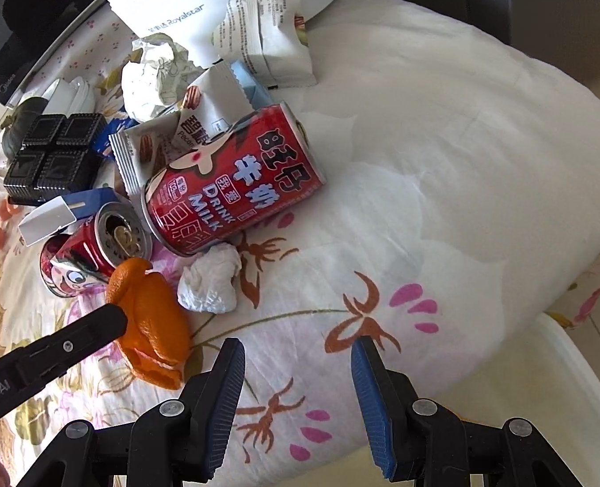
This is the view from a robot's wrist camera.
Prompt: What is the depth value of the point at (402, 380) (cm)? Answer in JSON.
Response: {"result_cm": 7.4}

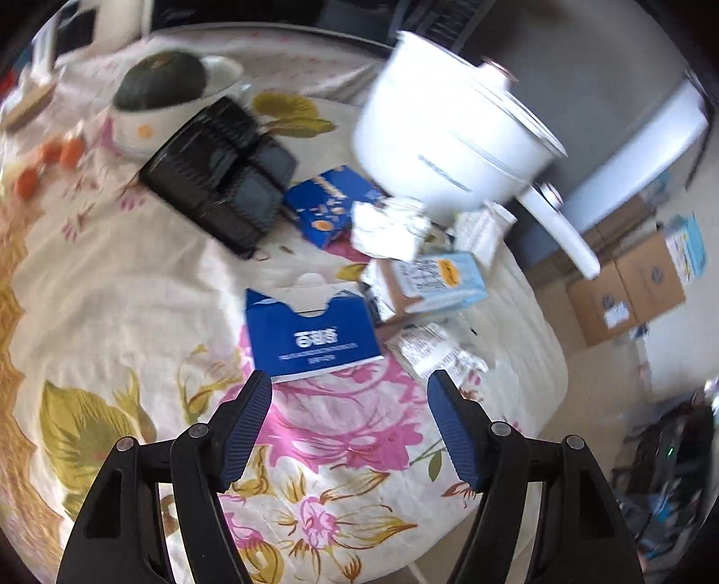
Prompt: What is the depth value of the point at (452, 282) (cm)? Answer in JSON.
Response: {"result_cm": 23.9}

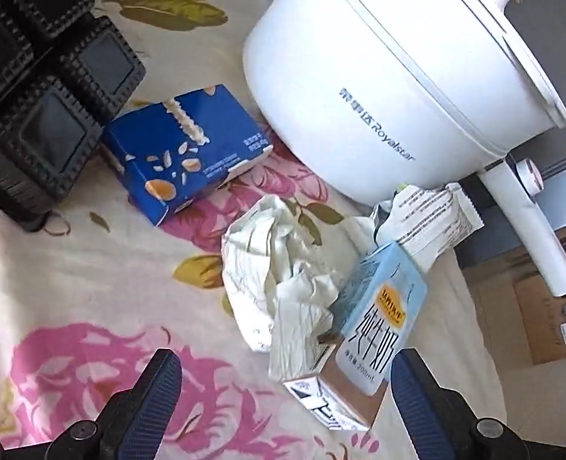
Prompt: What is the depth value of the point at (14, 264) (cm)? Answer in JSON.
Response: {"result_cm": 14.3}

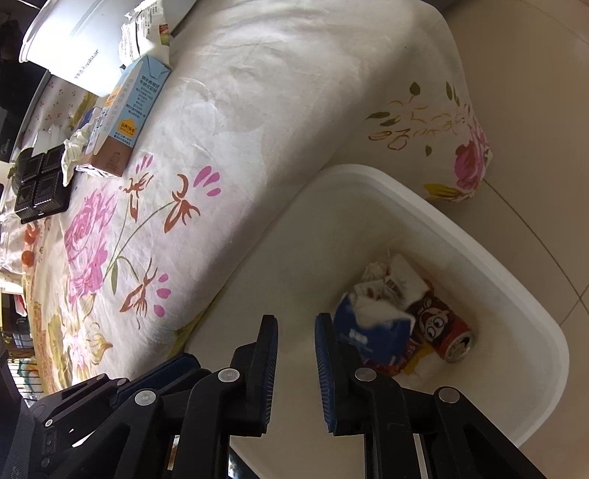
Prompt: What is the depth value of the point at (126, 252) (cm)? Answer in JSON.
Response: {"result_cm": 17.7}

